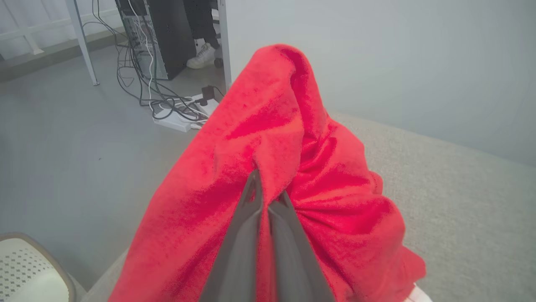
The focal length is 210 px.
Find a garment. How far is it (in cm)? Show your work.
Pixel: (196, 18)
Opposite edges: (190, 26), (212, 21)
Apparent span = sqrt((212 - 190)^2 + (26 - 21)^2) = 23 px
Physical span: about 17.7 cm
Distance = focal length * physical span / apparent span = 210 * 17.7 / 23 = 161.6 cm
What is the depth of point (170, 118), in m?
1.048
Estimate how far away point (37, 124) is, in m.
1.014
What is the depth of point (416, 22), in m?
0.428
